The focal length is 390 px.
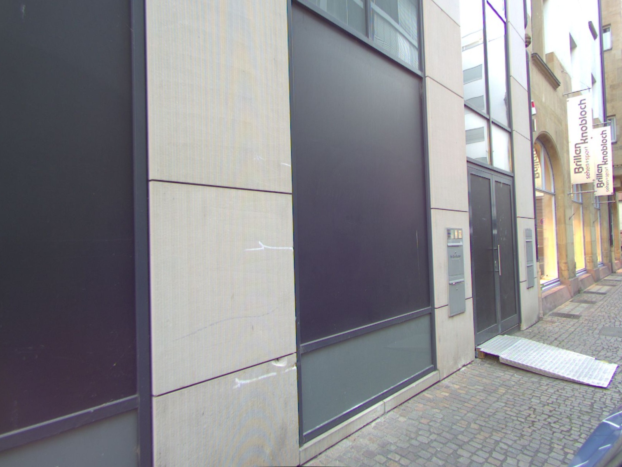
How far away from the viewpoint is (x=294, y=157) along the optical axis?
2.61m

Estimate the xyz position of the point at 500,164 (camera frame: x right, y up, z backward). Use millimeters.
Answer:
(3086, 1078, -6314)

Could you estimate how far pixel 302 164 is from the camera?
8.81ft

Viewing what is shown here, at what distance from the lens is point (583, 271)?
11568 mm

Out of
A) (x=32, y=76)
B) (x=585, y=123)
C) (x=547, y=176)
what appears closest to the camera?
(x=32, y=76)

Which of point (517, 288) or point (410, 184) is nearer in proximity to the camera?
point (410, 184)

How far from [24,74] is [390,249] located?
278 cm

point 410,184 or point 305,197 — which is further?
point 410,184

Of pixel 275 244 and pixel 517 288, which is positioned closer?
pixel 275 244

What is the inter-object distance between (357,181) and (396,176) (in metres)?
0.59

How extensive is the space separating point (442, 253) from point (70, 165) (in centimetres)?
350

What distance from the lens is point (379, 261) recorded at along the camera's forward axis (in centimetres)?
331

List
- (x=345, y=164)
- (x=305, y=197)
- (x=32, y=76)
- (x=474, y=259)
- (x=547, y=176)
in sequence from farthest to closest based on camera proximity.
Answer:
(x=547, y=176)
(x=474, y=259)
(x=345, y=164)
(x=305, y=197)
(x=32, y=76)

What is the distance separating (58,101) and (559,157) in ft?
35.2

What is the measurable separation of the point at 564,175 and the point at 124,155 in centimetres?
1069

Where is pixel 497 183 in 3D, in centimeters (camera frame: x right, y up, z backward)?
(269, 69, -559)

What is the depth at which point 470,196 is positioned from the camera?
476 cm

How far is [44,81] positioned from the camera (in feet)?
5.30

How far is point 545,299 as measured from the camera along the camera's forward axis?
756 cm

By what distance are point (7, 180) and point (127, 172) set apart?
0.47 metres

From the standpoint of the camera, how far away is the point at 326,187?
290cm

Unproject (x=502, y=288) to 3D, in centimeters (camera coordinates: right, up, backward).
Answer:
(269, -74, -548)

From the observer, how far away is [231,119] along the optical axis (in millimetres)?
2226
